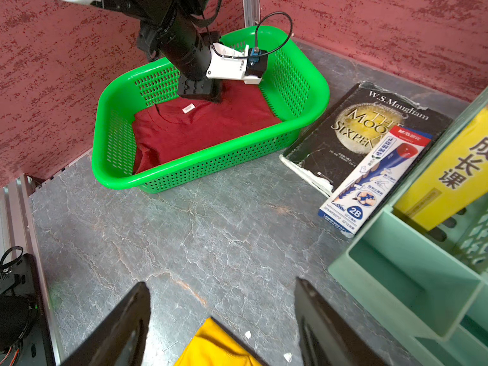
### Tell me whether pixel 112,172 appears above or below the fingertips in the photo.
Above.

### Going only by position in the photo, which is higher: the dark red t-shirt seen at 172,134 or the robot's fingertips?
The dark red t-shirt seen at 172,134.

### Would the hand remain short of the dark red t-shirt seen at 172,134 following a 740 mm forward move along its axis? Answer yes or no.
No.

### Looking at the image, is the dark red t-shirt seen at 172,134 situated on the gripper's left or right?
Left.

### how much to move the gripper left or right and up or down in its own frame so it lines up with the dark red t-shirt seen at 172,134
Left 96 mm, down 40 mm.

